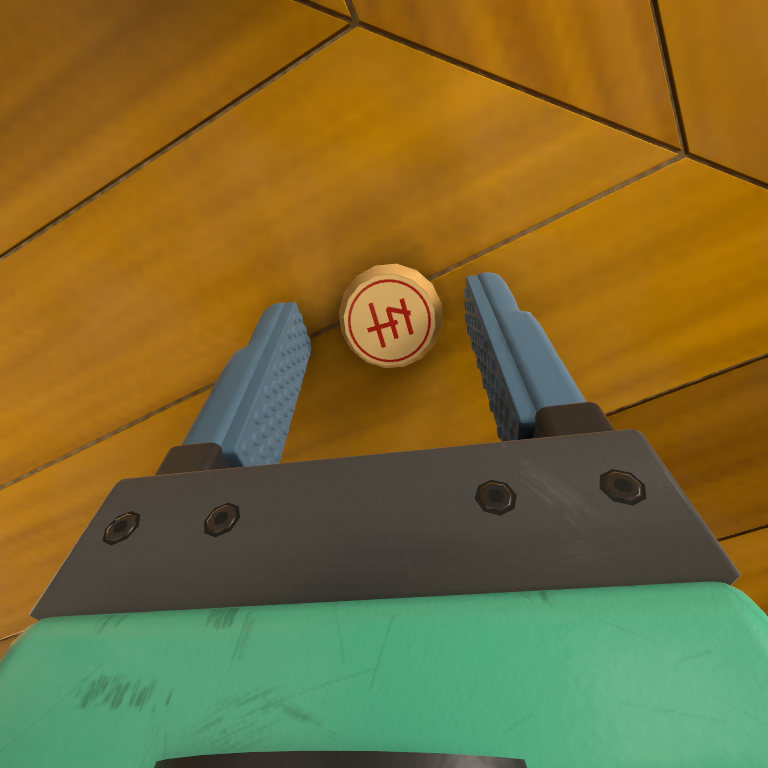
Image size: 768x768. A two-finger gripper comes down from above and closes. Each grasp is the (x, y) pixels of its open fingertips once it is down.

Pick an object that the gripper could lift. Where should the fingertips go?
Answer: [[311, 285], [471, 338]]

